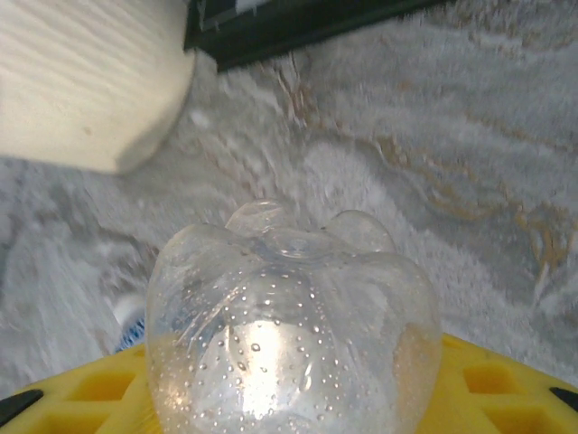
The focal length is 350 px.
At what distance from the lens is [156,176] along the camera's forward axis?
367 mm

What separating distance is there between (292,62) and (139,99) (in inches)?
5.77

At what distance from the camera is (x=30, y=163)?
58.3 cm

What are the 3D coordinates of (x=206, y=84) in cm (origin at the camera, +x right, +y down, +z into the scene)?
(-8.2, -13.0, 34.3)

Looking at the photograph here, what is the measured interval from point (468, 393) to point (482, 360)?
0.015 metres

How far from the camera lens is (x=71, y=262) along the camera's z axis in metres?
0.447

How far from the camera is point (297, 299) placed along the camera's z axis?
6.1cm

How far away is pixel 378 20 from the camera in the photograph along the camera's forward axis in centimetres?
24.1

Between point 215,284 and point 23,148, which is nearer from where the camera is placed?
point 215,284

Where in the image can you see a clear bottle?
[289,334]

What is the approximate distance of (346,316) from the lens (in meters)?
0.060

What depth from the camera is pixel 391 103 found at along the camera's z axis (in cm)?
22.9

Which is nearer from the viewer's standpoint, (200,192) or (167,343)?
(167,343)

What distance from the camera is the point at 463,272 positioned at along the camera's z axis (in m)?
0.191

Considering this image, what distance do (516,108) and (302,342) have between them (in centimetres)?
19.4

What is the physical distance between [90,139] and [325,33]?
22.9cm

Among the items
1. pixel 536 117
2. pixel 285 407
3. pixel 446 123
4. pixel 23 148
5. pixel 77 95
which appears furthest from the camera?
pixel 23 148

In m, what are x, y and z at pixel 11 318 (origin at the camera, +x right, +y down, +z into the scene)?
(-0.425, 0.154, 0.532)
